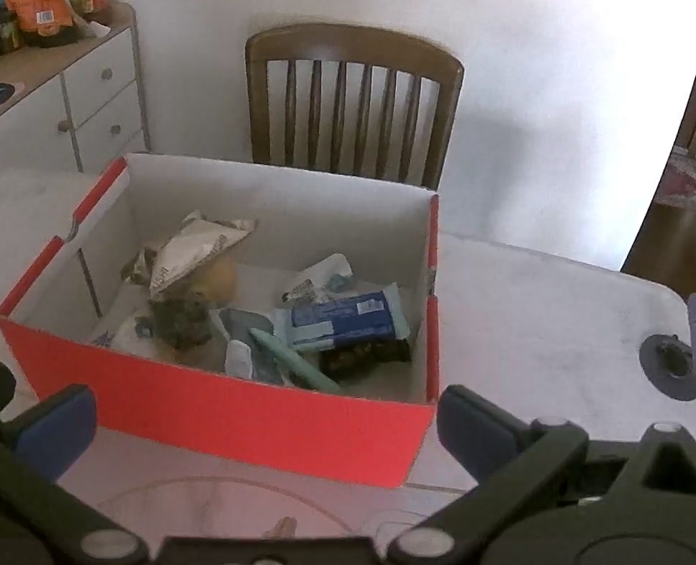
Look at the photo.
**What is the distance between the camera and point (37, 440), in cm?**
8.5

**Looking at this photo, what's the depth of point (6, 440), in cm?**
7.6

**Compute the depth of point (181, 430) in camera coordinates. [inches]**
12.5

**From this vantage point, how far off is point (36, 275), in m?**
0.309

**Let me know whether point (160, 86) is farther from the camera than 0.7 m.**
Yes.

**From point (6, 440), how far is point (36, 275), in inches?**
10.9

